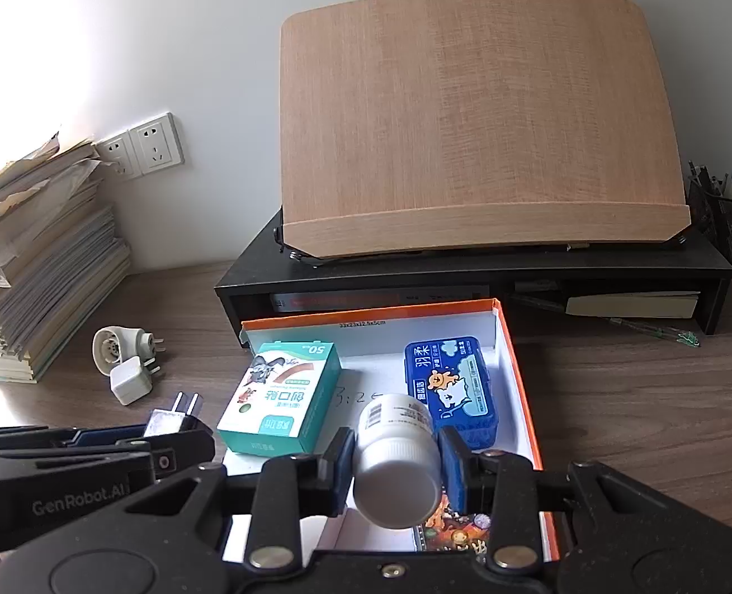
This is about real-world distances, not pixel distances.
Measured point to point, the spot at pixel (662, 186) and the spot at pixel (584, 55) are 0.148m apart.
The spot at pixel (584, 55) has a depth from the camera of 0.315m.
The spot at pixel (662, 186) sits 0.309m from the camera.
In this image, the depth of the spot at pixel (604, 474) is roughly 0.075m.
